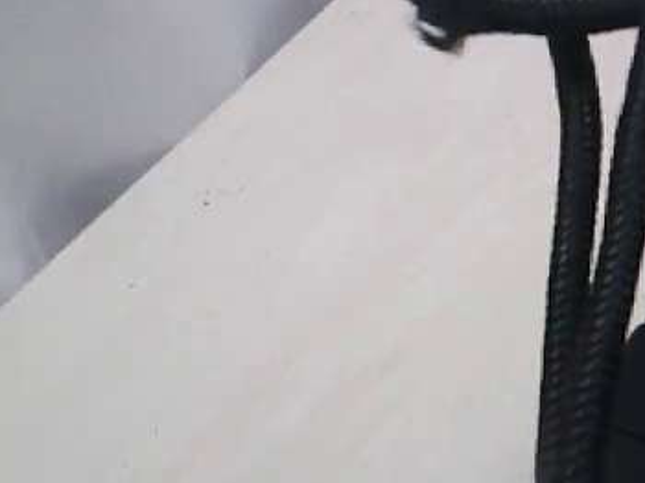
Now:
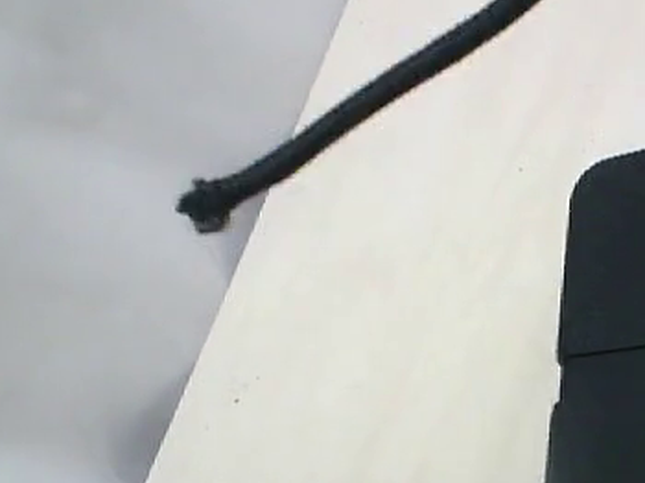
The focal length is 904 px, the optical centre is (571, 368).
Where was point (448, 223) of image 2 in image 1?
[523, 114]
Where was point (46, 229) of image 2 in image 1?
out of view
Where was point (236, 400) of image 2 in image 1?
[205, 205]
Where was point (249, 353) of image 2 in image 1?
[240, 161]
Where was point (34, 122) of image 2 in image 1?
out of view
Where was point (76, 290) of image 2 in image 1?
[83, 4]
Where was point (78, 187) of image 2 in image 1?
out of view
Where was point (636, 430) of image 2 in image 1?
out of view
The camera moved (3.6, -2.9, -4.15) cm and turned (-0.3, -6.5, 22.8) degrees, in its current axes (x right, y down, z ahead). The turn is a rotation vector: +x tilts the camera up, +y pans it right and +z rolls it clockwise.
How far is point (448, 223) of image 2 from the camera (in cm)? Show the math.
Same point in image 1: (523, 114)
Lens distortion: small
Corrected for the turn = (523, 114) rotated by (0.3, 6.5, -22.8) degrees = (528, 129)
Parallax in y = 129 - 223 = -94 px
Pixels from centre = 129 - 368 = -239 px
Depth = (focal length · move down - pixels from centre · move ahead) / parallax = (904 · (-2.9) - (-239) · (-4.15)) / (-94) = (-2621.6 - 991.85) / (-94) = -3613.45 / (-94) = 38.4 cm
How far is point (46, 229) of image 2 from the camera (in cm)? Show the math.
Same point in image 1: out of view, so can't triangulate
Estimated depth ≈ 37.9 cm
